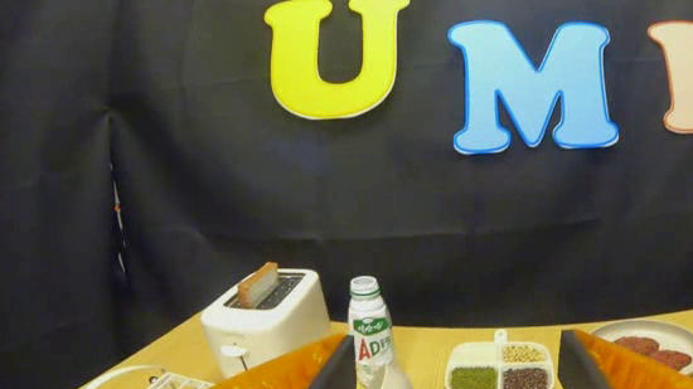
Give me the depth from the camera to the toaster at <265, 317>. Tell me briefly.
Looks like 0.456 meters.

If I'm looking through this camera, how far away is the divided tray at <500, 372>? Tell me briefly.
It's about 0.489 meters away.

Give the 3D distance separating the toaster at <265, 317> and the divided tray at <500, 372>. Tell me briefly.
Close to 0.321 meters.

